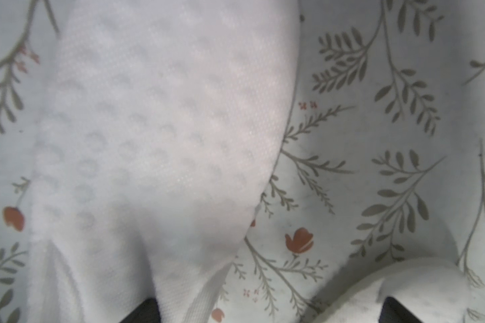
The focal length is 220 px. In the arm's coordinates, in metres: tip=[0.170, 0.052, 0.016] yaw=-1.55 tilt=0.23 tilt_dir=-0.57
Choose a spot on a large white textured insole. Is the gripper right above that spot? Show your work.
Large white textured insole: at (163, 121)
Spot straight below the gripper: (267, 300)
Error right in the image: about -0.034 m
Error up in the image: about 0.073 m
Image right, in the arm's axes = (cos(yaw), sin(yaw)) = (cos(-1.55), sin(-1.55)) = (0.021, -1.000)
Image up, in the arm's axes = (-sin(yaw), cos(yaw)) = (1.000, 0.021)
Move = error right * image right + error up * image up = -0.034 * (0.021, -1.000) + 0.073 * (1.000, 0.021) = (0.072, 0.036) m
New position = tip + move = (0.170, 0.052) + (0.072, 0.036) = (0.242, 0.088) m
Distance to move = sqrt(0.072^2 + 0.036^2) = 0.080 m
Lined up (within 0.02 m)? 0.080 >= 0.02, so no
